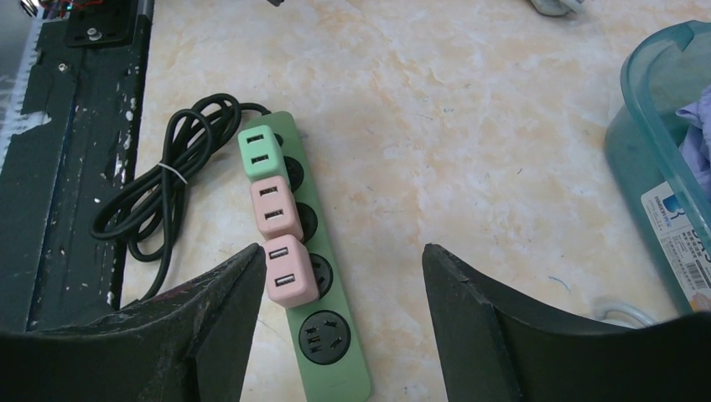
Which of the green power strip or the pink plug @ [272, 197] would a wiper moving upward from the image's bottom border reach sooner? the green power strip
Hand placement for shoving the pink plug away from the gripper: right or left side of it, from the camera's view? right
